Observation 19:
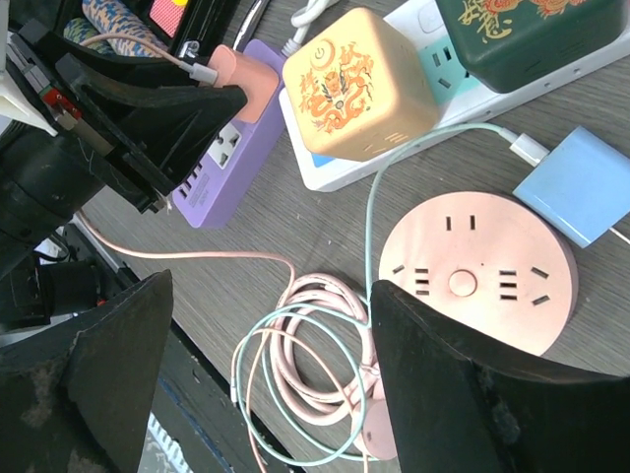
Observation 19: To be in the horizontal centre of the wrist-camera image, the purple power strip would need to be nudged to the right.
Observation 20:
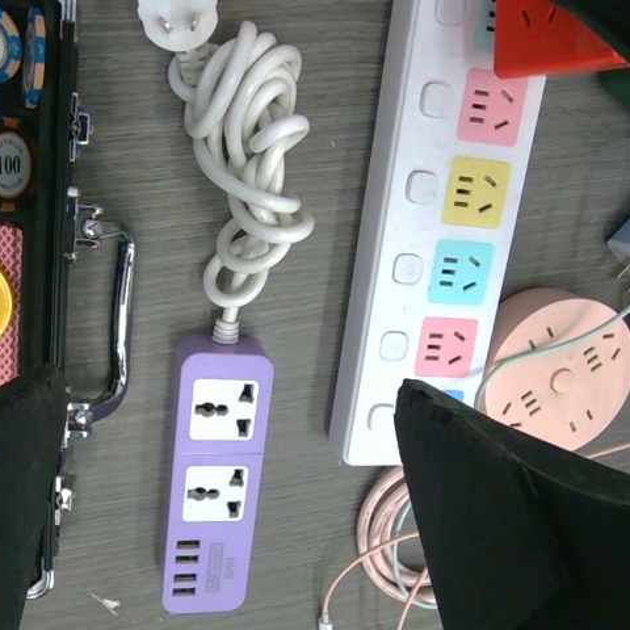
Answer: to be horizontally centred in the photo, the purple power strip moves right.
